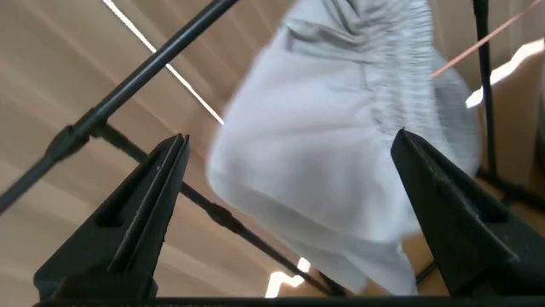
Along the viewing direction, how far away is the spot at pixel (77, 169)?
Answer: 572 millimetres.
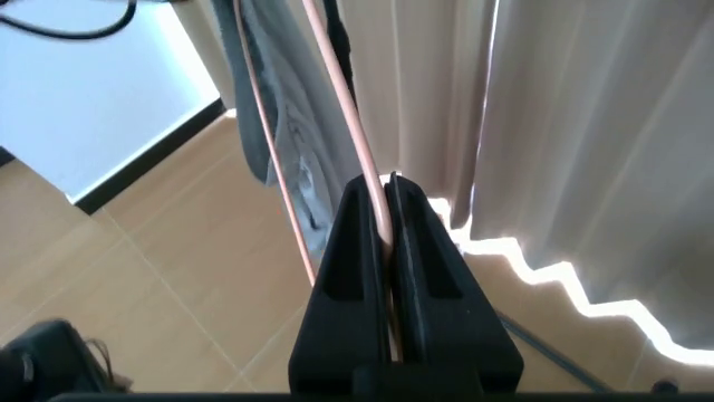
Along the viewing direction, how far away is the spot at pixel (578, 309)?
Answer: 935 millimetres.
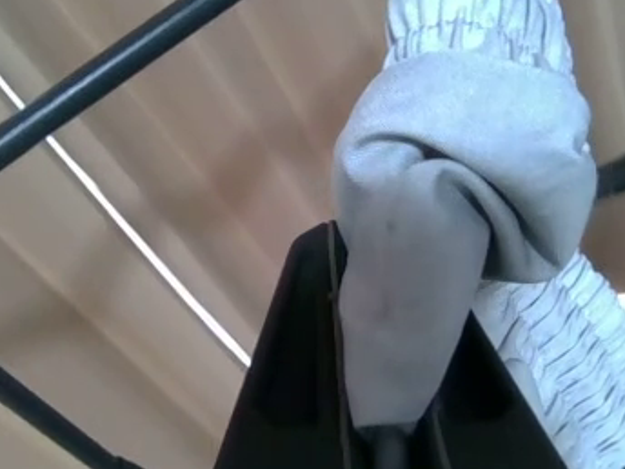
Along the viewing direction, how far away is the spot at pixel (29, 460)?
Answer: 659 millimetres.
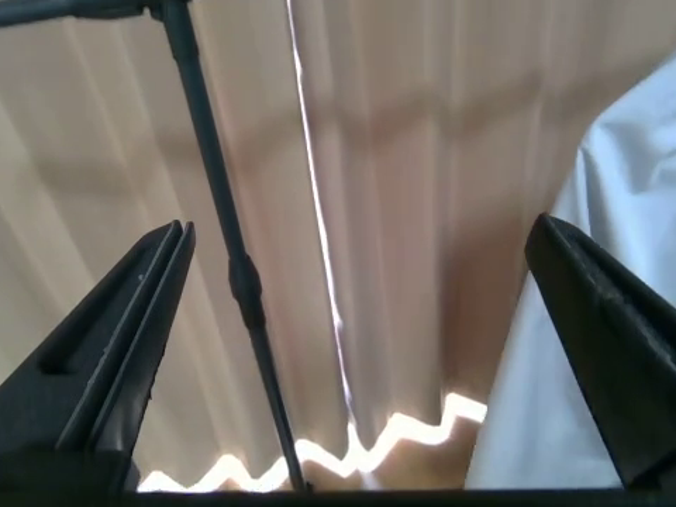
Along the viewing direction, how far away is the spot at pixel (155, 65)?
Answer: 537 millimetres.
